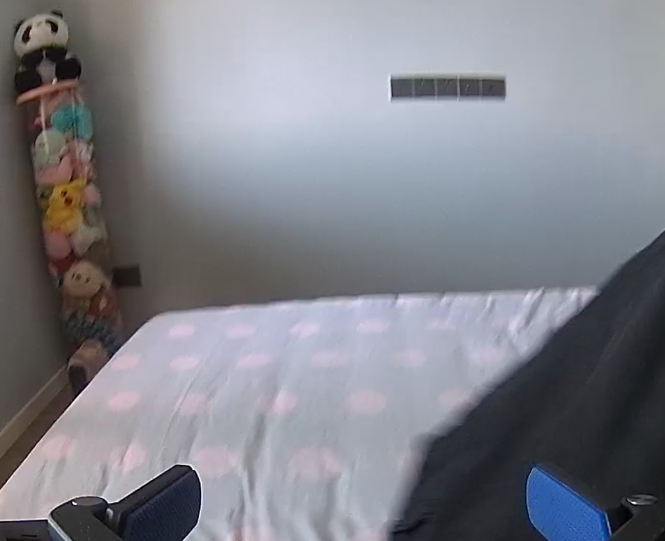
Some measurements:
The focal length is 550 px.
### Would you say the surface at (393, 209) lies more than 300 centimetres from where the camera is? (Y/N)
N.

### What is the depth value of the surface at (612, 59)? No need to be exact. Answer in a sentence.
Along the camera's viewing axis, the surface at (612, 59) is 184 centimetres out.

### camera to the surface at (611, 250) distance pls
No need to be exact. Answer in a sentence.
The surface at (611, 250) lies at roughly 203 centimetres from the camera.

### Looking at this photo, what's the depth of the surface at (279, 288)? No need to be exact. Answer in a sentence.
From the lens, the surface at (279, 288) is about 220 centimetres away.

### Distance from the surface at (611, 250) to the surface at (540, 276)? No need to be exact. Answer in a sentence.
The surface at (540, 276) and the surface at (611, 250) sit about 33 centimetres from each other.

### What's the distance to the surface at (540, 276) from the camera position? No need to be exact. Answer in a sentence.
In camera coordinates, the surface at (540, 276) has a depth of 210 centimetres.

